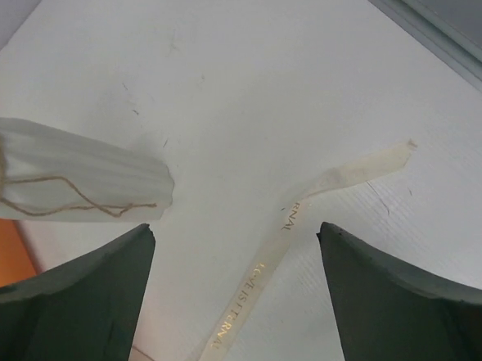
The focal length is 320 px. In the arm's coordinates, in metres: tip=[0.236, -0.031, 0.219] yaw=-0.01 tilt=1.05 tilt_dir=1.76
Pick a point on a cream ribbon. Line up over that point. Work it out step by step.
Cream ribbon: at (379, 164)
Where the gripper would land: (300, 232)
Gap right in the image ≈ 0.082 m
Gap up in the image ≈ 0.069 m
Image right, in the arm's axes = (cos(yaw), sin(yaw)) = (cos(-0.01), sin(-0.01)) = (1.000, -0.010)
Image up, in the arm's axes = (-sin(yaw), cos(yaw)) = (0.010, 1.000)
Move = gap right × image right + gap up × image up = 0.082 × (1.000, -0.010) + 0.069 × (0.010, 1.000) = (0.083, 0.068) m
Target = tip + move = (0.236, -0.031) + (0.083, 0.068) = (0.319, 0.037) m
Distance to move = √(0.083² + 0.068²) = 0.107 m
Lined up to begin with (within 0.02 m)? 0.107 ≥ 0.02, so no
